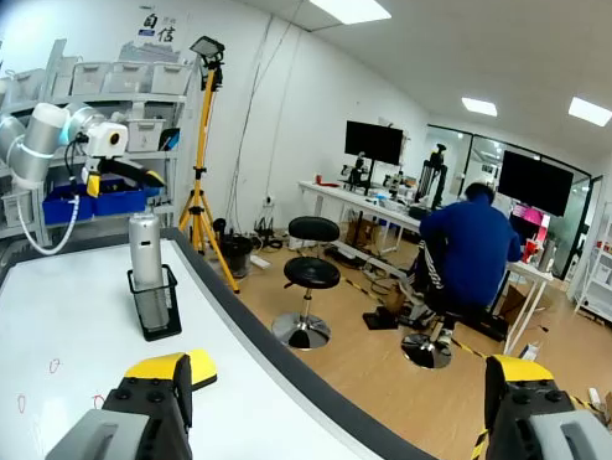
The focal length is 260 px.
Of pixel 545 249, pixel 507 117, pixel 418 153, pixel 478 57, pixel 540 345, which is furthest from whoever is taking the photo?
pixel 418 153

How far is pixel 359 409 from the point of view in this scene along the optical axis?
29.5 cm

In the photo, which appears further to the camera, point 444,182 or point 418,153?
point 418,153

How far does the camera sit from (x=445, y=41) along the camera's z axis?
2.012m

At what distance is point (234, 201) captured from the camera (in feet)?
9.405

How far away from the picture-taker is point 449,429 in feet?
2.854

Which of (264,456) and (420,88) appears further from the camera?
(420,88)

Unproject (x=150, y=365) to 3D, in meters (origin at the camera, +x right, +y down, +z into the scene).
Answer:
(-0.061, 0.049, 0.076)

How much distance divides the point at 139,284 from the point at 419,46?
343.0 cm

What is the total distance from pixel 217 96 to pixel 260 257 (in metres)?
1.730

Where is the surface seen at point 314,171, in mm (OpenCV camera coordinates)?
(100, -794, 3506)

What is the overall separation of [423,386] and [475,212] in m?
1.019

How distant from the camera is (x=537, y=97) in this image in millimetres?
2088

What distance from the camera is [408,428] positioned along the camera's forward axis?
3.001ft

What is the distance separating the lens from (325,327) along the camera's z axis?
1638mm

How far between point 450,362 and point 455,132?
520.7cm

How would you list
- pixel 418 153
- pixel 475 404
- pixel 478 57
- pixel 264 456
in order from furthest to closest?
pixel 418 153 → pixel 478 57 → pixel 475 404 → pixel 264 456

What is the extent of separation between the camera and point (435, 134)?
5.168 metres

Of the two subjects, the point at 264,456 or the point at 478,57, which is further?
the point at 478,57

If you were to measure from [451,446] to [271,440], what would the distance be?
117.7 cm

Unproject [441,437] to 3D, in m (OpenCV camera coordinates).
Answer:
(0.623, 0.999, 0.834)

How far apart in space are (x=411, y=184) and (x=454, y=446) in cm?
445.7

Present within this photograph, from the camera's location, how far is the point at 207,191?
2606 millimetres
